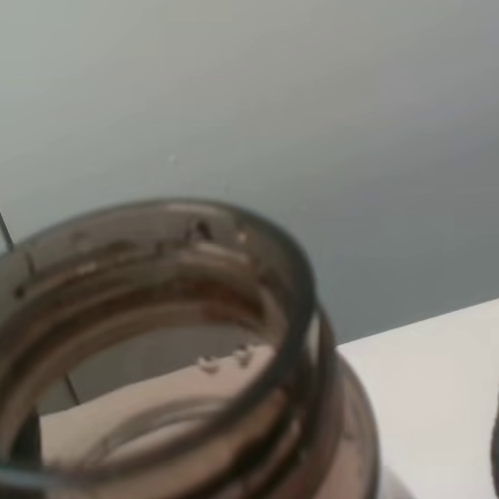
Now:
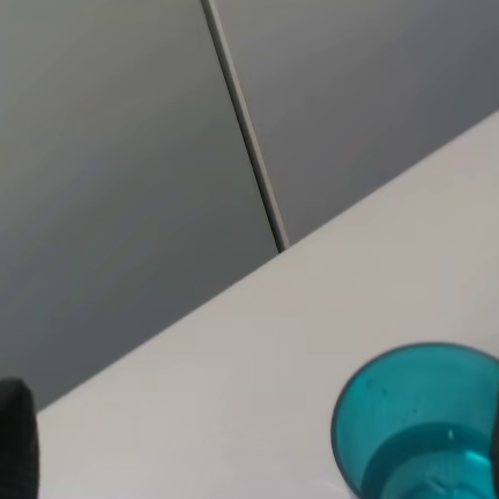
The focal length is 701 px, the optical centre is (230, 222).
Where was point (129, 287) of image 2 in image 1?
[403, 265]
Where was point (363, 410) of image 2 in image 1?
out of view
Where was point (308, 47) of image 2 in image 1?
out of view
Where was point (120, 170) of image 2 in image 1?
[447, 131]
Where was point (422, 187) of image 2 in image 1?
out of view
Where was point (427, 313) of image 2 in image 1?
out of view
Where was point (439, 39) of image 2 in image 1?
out of view
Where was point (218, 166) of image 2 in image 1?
out of view
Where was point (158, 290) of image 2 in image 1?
[428, 280]
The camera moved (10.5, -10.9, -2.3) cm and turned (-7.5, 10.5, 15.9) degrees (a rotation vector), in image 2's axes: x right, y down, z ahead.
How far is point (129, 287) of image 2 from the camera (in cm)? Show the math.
In image 1: (403, 265)
Lens distortion: small
Corrected for the turn = (403, 265) rotated by (7.5, -10.5, -15.9) degrees = (266, 144)
Shift in y = 144 - 287 = -143 px
Pixels from centre = 144 - 222 = -78 px
Depth = (focal length * move down - pixels from centre * move ahead) / shift = (701 * (-10.9) - (-78) * (-2.3)) / (-143) = (-7640.9 - 179.4) / (-143) = -7820.3 / (-143) = 54.7 cm
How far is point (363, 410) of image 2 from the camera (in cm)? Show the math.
In image 1: out of view, so can't triangulate
Estimated depth: about 26.7 cm
